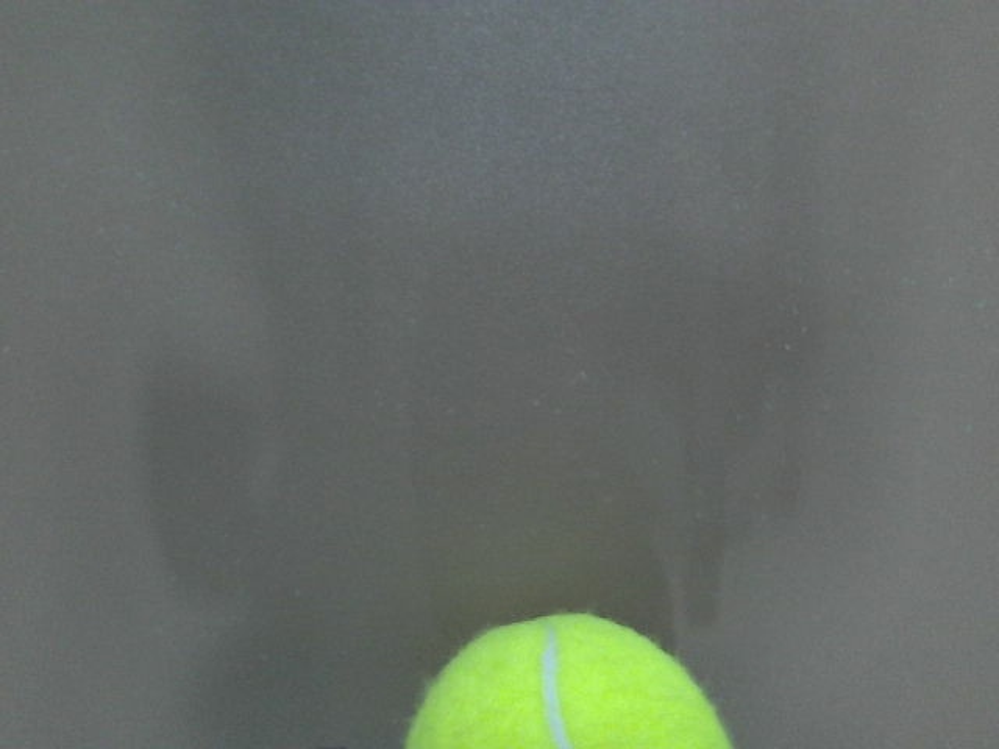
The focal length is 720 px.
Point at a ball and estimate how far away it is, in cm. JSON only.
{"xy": [559, 679], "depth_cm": 13.6}
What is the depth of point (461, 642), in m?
0.191
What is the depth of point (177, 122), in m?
0.172
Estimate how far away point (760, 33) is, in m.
0.178
